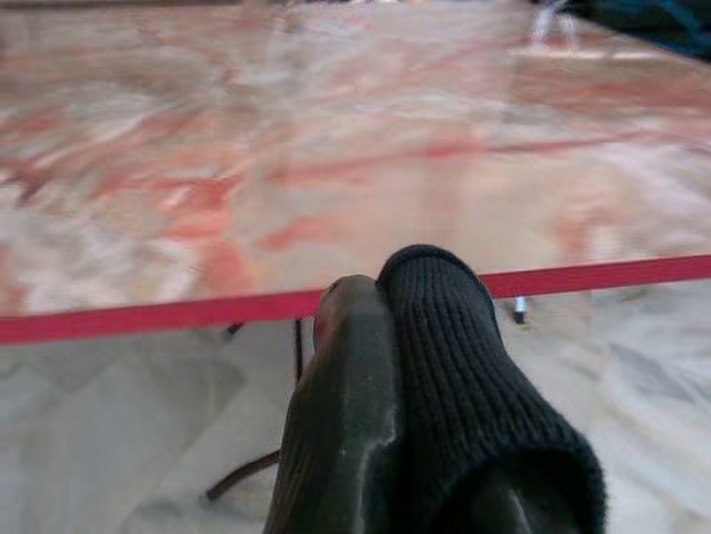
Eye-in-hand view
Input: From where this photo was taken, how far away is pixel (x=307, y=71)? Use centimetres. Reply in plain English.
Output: Its depth is about 45.1 cm.
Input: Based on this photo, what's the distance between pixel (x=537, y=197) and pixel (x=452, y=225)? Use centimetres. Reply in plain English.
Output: About 5.7 cm apart.
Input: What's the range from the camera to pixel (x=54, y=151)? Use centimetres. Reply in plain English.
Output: It's about 31.6 cm away.
